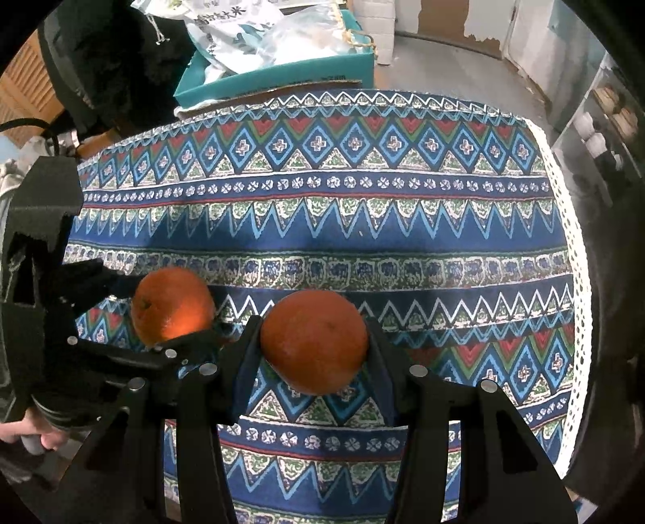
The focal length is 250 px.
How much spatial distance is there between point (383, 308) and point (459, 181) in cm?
13.1

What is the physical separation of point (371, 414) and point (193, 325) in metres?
0.135

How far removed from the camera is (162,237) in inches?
8.43

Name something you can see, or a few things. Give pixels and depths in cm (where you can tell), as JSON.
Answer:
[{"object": "teal box", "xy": [282, 77], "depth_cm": 31.4}, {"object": "shelf", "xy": [597, 133]}]

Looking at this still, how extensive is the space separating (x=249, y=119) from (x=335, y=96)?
0.088m

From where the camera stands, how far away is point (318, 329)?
0.093 metres

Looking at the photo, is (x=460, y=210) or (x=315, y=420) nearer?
(x=315, y=420)

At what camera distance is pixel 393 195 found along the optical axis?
0.193m

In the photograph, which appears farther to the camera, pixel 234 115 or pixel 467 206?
pixel 234 115

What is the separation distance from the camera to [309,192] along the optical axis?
0.669 feet

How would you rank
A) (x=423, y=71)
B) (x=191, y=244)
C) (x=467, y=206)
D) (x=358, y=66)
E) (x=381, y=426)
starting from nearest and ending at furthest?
1. (x=381, y=426)
2. (x=467, y=206)
3. (x=191, y=244)
4. (x=358, y=66)
5. (x=423, y=71)

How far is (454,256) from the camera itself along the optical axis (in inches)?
6.69

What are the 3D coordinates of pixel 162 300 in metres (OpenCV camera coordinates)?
(-0.097, 0.026, 0.139)

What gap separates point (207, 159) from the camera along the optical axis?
22.3cm

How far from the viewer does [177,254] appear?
20.7cm

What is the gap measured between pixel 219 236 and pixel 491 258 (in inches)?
9.03

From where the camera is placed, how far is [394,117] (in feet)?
0.656

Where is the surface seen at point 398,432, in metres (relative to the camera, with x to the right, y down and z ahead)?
(0.060, 0.119, 0.135)
